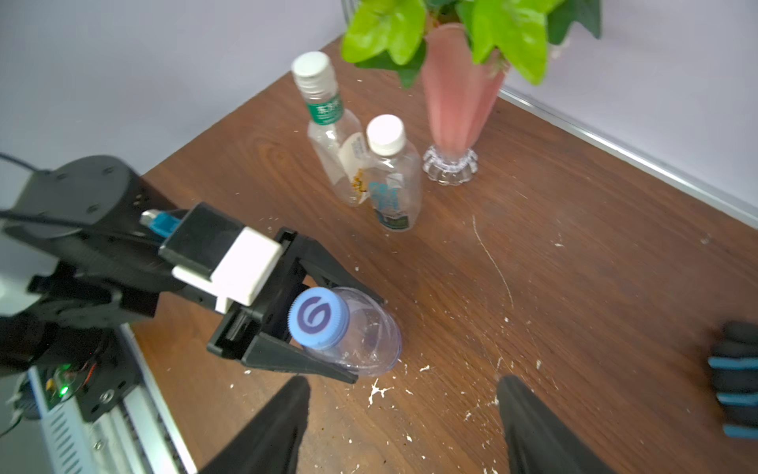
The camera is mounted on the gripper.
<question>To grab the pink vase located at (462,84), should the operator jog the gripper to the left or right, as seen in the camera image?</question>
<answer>right</answer>
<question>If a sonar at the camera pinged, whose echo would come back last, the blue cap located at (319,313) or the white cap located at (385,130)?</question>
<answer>the white cap</answer>
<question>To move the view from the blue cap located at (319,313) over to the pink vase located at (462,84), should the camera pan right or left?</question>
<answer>right</answer>
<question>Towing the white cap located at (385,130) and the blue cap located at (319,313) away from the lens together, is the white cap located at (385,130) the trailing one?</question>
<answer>no</answer>
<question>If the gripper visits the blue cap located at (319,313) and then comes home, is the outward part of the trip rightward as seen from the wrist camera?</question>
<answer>no</answer>
